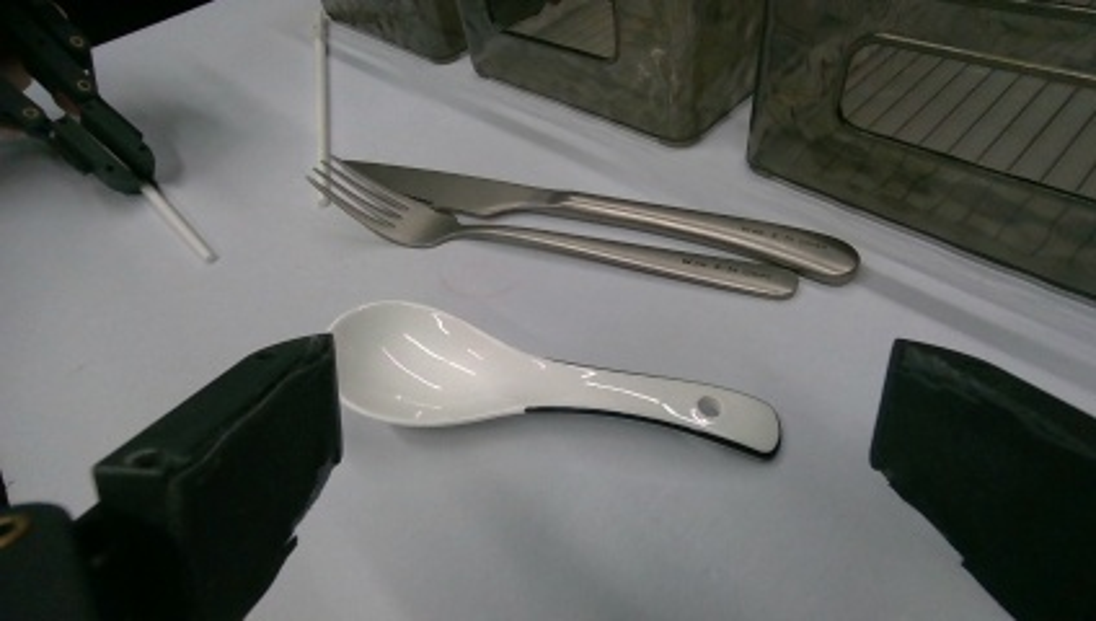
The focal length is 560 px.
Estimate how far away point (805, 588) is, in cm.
12.7
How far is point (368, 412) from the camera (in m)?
0.16
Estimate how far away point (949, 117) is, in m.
0.23
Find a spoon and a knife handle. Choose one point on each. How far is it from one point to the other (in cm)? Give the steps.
Spoon: at (432, 373), depth ≈ 17.6 cm
Knife handle: at (812, 252), depth ≈ 18.7 cm
Gap in the image plane ≈ 13.1 cm
Depth gap = 18.7 - 17.6 = 1.1 cm
Straight-line distance = √(gap in the image plane² + depth gap²) = √(13.1² + 1.1²) = 13.1 cm
